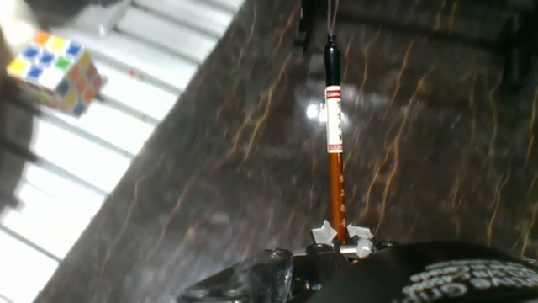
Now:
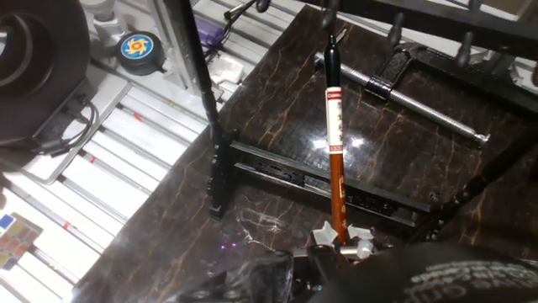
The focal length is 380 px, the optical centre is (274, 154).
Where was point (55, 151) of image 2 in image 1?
[106, 0]
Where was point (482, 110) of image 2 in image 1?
out of view
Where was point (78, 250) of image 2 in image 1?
[153, 93]
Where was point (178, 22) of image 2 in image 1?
out of view
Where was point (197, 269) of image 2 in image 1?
[291, 98]
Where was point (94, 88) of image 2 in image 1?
out of view
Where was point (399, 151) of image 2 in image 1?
out of view
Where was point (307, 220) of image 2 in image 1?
[398, 44]
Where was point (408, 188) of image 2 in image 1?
[498, 8]
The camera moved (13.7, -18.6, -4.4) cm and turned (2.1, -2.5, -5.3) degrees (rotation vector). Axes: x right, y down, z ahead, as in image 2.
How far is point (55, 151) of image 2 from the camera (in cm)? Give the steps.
Match in image 1: (106, 0)
Lens distortion: small
Corrected for the turn = (106, 0) rotated by (-2.1, 2.5, 5.3) degrees = (141, 5)
Disparity in y = 5 - 151 = -146 px
Pixels from centre = 5 - 154 = -149 px
Depth = (focal length * move down - pixels from centre * move ahead) / disparity = (380 * (-18.6) - (-149) * (-4.4)) / (-146) = (-7068 - 655.6) / (-146) = -7723.6 / (-146) = 52.9 cm
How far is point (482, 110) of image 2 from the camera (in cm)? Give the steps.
Match in image 1: out of view, so can't triangulate
Estimated depth ~ 58.2 cm
